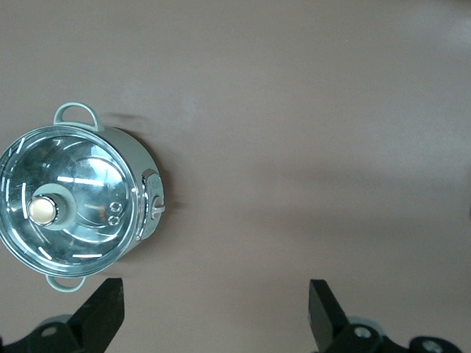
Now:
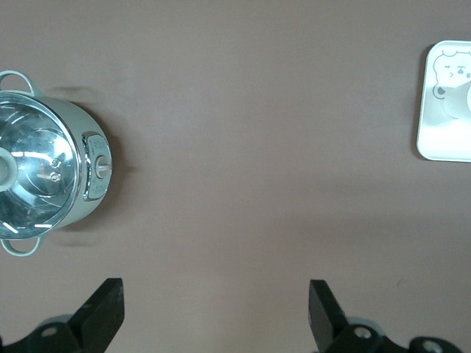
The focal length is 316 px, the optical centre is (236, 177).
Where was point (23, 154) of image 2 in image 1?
[74, 183]
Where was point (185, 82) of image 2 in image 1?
[246, 121]
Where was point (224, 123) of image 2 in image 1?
[282, 167]
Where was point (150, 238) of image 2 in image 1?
[192, 276]
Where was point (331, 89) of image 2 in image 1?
[396, 143]
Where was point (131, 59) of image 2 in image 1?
[191, 92]
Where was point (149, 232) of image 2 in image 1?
[191, 270]
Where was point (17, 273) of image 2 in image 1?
[50, 298]
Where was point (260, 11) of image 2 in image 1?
[332, 57]
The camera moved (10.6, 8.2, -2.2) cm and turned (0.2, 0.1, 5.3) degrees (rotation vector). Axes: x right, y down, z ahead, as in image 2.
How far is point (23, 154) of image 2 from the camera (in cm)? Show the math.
In image 1: (74, 183)
Lens distortion: small
Corrected for the turn = (74, 183) rotated by (-0.2, -0.1, -5.3) degrees = (75, 199)
Parallax in x = 75 - 23 = 52 px
Pixels from centre = 75 - 236 = -161 px
Depth = (focal length * move right - pixels from centre * move ahead) / parallax = (316 * 10.6 - (-161) * (-2.2)) / 52 = (3349.6 - 354.2) / 52 = 2995.4 / 52 = 57.6 cm
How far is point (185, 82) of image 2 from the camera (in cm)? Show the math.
In image 1: (246, 121)
Lens distortion: small
Corrected for the turn = (246, 121) rotated by (-0.2, -0.1, -5.3) degrees = (240, 121)
Parallax in x = 240 - 185 = 55 px
Pixels from centre = 240 - 236 = 4 px
Depth = (focal length * move right - pixels from centre * move ahead) / parallax = (316 * 10.6 - 4 * (-2.2)) / 55 = (3349.6 - (-8.8)) / 55 = 3358.4 / 55 = 61.1 cm
